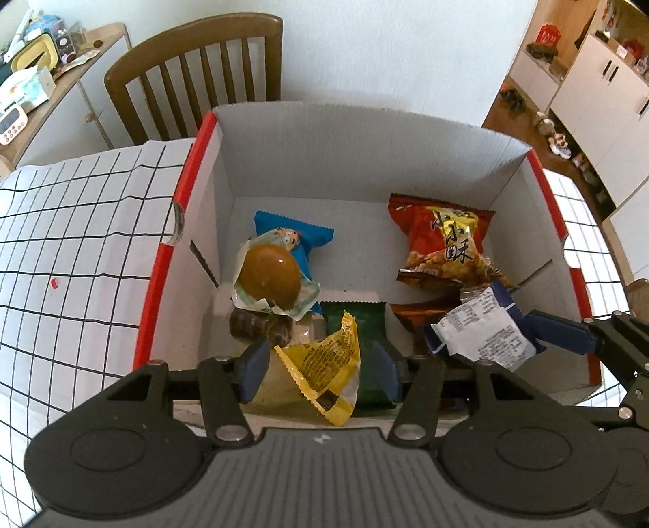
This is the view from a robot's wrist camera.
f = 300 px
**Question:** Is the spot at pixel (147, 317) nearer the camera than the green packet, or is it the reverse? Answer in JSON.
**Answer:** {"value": "spot at pixel (147, 317)"}

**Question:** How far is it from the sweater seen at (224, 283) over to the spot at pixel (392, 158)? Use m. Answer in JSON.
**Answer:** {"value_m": null}

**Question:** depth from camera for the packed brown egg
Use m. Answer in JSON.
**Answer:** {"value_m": 0.189}

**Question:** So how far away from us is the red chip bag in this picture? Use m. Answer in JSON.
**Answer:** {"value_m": 0.222}

